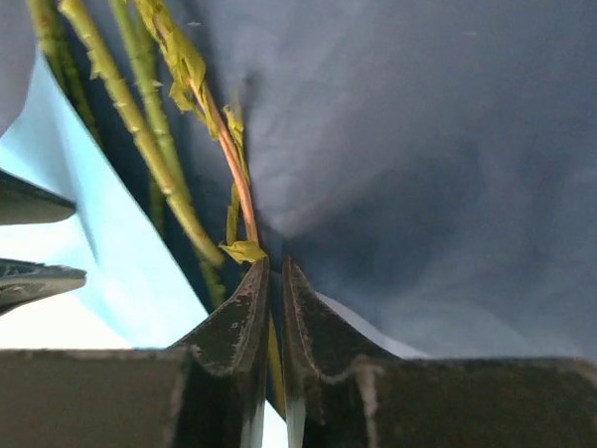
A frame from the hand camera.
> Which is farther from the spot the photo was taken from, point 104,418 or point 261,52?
Point 261,52
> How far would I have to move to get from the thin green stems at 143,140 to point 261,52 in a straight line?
57 millimeters
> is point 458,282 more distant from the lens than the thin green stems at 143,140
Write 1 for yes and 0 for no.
0
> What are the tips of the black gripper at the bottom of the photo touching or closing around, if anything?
The gripper's tips are at the lower end of a thin reddish-brown plant stem.
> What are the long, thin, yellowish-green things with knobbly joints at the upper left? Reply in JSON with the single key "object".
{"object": "plant stems"}
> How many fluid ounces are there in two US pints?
Two US pints contain 32 US fluid ounces.
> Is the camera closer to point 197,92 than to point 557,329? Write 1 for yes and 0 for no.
0
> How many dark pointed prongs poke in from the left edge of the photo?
Two prongs
